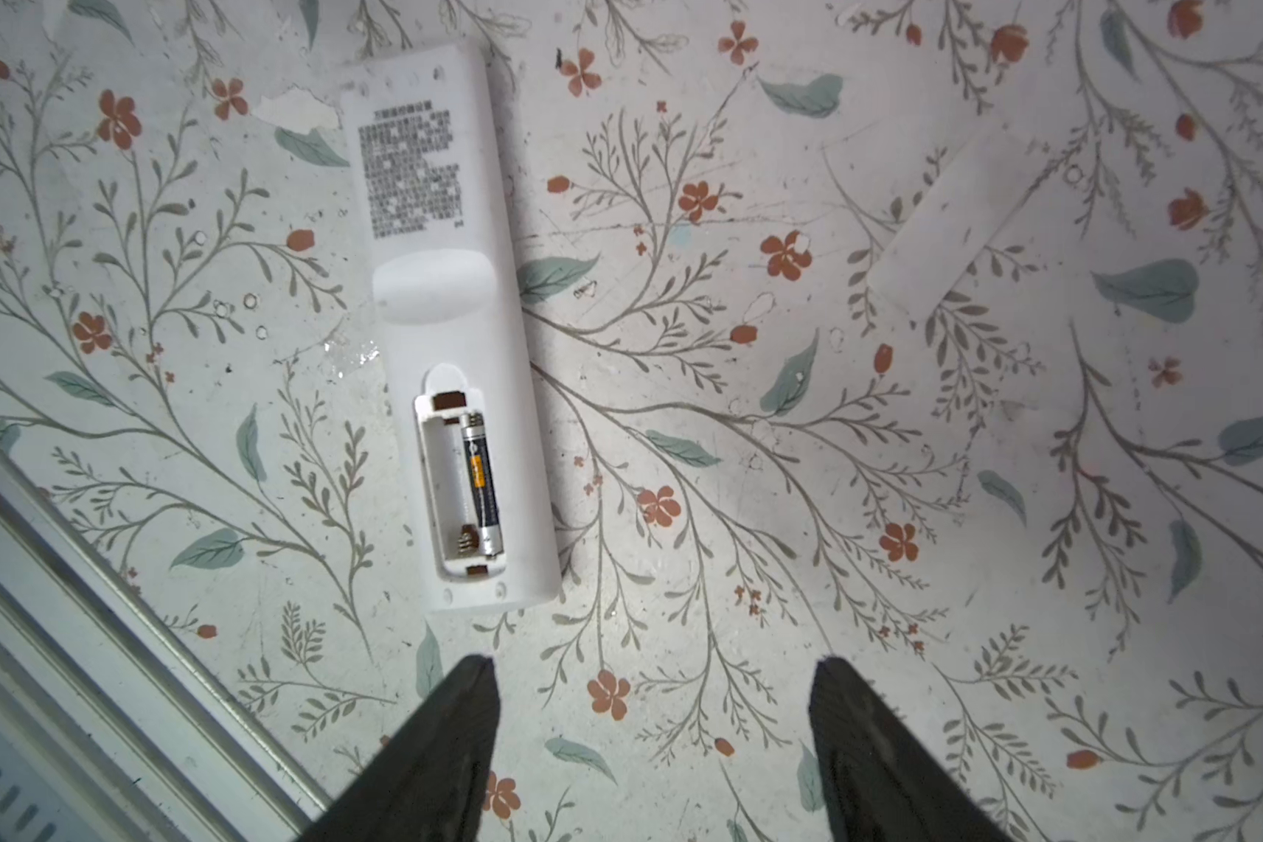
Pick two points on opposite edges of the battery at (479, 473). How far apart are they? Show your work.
Actual size ≈ 4.7 cm
Endpoints: (470, 413), (492, 556)
Size in the image = √((492 - 470)² + (556 - 413)²) = 145 px
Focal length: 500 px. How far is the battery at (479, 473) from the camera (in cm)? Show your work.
Distance = focal length · actual size / size in the image = 500 · 4.7 / 145 = 16.2 cm
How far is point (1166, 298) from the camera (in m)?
0.165
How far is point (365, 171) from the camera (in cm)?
16.4
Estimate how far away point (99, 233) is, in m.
0.192
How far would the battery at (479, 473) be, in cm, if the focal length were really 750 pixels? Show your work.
Distance = focal length · actual size / size in the image = 750 · 4.7 / 145 = 24.3 cm
